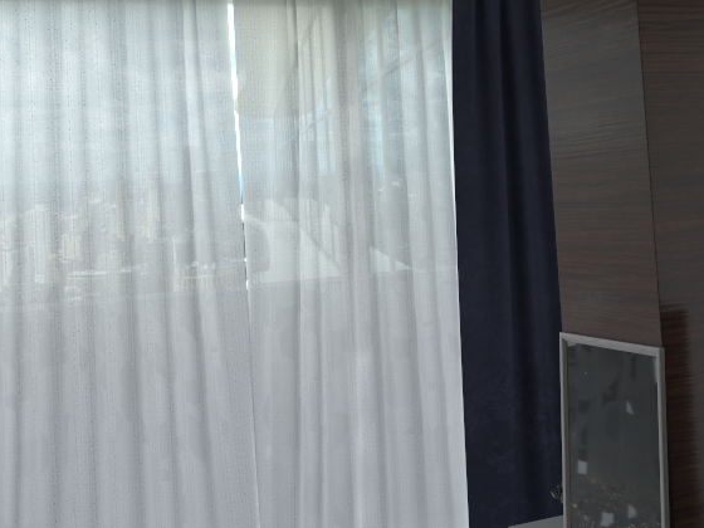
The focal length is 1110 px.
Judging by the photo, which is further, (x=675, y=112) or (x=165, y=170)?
(x=165, y=170)

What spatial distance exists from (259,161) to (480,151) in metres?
0.99

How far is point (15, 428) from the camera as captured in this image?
159 inches

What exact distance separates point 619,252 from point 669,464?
593mm

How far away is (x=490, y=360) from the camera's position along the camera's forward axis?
4732mm

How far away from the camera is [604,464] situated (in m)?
3.31

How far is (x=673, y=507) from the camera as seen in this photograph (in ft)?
10.1

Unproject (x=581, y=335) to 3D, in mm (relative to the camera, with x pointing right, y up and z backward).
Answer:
(697, -215, -3391)

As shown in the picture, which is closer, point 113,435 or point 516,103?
point 113,435

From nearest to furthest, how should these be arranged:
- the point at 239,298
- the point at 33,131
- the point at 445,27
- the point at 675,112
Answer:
the point at 675,112, the point at 33,131, the point at 239,298, the point at 445,27

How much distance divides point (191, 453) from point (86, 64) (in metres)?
1.49

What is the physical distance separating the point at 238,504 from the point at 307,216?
1.12 meters

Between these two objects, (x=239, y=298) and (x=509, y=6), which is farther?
(x=509, y=6)

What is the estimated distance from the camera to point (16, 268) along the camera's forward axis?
4.02 m

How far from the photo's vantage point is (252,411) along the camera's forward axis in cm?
437

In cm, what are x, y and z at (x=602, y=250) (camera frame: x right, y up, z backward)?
(74, 4, -325)

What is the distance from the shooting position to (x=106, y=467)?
420 centimetres

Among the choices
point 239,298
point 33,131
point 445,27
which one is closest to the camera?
point 33,131

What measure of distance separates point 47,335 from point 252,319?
75cm

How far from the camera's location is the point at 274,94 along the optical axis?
439cm

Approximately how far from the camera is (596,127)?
3218 mm

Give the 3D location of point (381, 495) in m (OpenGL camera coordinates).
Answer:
(0.12, -0.91, -4.57)

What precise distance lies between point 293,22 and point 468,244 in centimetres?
118
